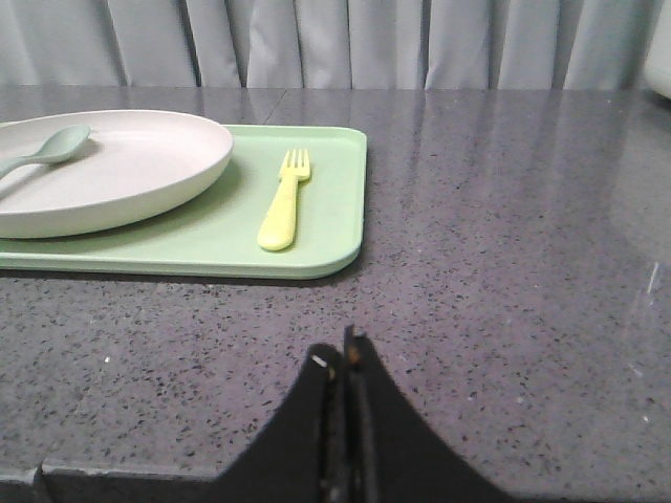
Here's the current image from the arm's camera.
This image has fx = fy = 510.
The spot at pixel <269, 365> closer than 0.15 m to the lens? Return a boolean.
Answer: false
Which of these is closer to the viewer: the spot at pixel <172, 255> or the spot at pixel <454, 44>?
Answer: the spot at pixel <172, 255>
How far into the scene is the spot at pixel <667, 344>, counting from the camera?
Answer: 0.238 m
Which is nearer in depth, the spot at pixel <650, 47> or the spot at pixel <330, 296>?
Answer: the spot at pixel <330, 296>
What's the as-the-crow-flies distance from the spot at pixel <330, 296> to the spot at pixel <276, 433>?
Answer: 0.197 m
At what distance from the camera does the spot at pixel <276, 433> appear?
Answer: 0.077 m
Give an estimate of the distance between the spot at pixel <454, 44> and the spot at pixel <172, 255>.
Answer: 0.523 m
